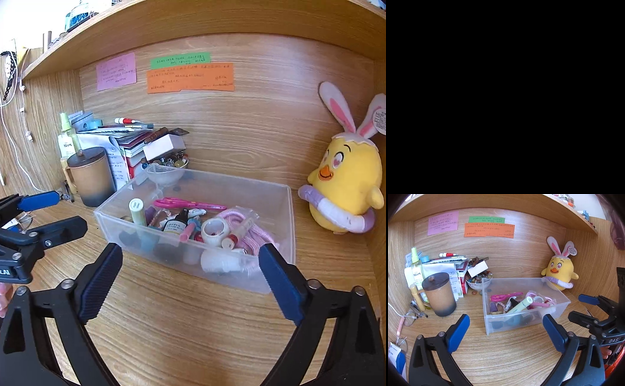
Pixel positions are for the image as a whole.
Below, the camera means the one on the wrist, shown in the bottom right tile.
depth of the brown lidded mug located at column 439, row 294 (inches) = 7.4
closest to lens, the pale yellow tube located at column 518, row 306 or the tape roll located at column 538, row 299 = pale yellow tube
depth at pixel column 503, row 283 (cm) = 31.9
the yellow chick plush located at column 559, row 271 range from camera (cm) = 35.7
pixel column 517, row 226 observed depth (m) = 0.324
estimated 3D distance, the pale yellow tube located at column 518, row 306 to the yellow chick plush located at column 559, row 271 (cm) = 30.7
